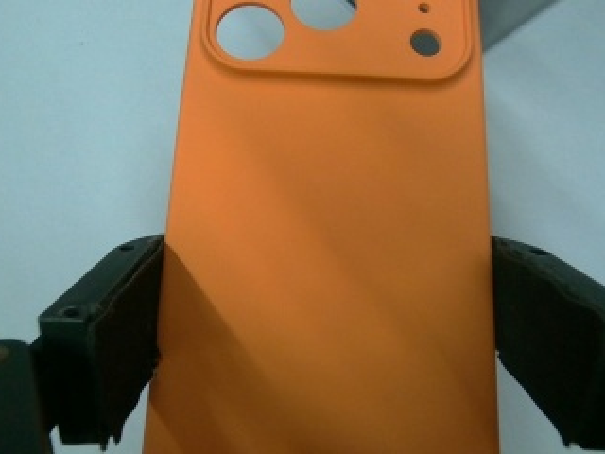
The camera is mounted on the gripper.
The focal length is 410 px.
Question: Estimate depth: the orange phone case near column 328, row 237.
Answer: ~8.2 centimeters.

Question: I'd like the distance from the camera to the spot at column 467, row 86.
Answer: ~9.0 centimeters.

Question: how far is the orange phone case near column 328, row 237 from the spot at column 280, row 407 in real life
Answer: ~3.3 centimeters.

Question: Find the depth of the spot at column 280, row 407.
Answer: ~7.6 centimeters.

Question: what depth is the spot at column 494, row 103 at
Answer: ~16.5 centimeters.

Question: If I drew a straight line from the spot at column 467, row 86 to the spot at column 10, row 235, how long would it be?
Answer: ~16.1 centimeters.

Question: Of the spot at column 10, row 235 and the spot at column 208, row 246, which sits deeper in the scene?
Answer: The spot at column 10, row 235.

